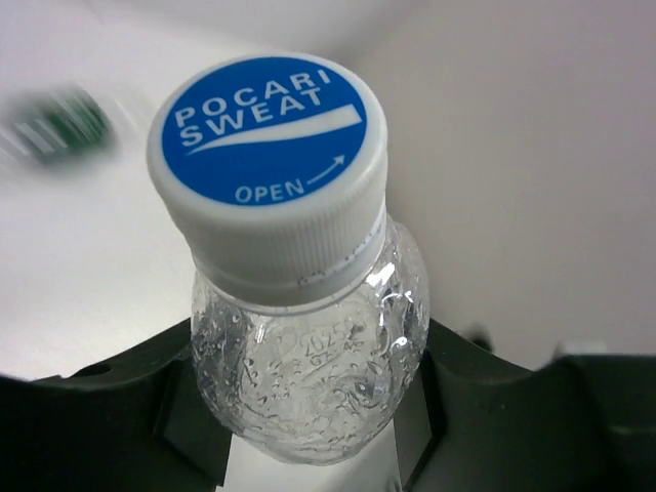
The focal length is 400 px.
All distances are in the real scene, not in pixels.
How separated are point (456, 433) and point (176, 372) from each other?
5.4 centimetres

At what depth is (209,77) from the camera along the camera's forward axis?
0.227 ft

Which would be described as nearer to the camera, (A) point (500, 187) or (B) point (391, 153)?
(A) point (500, 187)

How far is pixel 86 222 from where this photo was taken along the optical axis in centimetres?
40.3

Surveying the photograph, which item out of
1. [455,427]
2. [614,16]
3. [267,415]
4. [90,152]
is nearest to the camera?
[455,427]

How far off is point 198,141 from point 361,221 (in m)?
0.028

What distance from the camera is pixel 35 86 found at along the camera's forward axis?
405mm

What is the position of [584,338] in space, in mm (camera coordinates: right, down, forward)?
(441, 151, 688)

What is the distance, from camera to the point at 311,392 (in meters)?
0.081

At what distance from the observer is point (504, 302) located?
762 mm

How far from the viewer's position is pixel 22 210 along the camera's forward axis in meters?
0.364

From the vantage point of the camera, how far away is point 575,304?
68.7 cm

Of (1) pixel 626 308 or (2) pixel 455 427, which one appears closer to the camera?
(2) pixel 455 427

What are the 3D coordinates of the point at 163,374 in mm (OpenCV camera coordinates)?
(-31, 23, 74)

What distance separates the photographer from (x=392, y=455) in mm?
635

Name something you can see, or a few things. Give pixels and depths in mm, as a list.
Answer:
- bottle (308, 379): 81 mm

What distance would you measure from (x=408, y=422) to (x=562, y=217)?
2.261ft

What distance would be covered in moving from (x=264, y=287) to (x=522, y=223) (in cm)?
73.5
